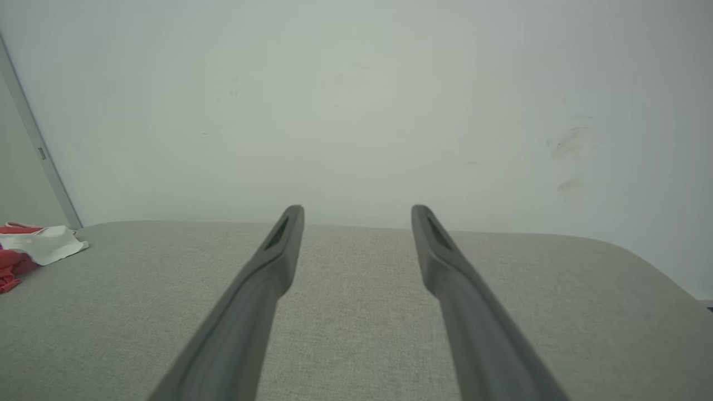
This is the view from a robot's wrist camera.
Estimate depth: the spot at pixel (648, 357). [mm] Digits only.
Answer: 229
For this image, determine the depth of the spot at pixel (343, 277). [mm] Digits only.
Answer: 352
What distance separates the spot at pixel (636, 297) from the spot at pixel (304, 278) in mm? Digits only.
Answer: 401
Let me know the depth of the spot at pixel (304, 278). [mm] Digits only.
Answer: 354
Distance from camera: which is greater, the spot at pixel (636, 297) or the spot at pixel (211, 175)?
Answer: spot at pixel (211, 175)
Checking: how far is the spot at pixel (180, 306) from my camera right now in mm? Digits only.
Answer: 319
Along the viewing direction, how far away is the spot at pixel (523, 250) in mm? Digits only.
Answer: 400
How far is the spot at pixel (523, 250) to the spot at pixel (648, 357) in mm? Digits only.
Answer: 185
